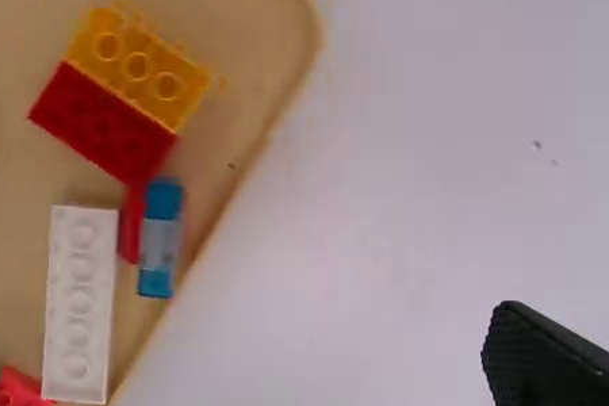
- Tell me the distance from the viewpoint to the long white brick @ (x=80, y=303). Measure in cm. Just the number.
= 25.6
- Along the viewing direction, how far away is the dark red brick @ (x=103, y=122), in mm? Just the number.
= 245
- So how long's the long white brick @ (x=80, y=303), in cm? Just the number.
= 9.7
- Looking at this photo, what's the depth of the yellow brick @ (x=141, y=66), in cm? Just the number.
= 24.5
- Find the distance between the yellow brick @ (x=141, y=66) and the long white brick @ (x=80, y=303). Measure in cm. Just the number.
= 11.8
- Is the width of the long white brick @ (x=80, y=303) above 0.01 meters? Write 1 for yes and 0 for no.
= 1
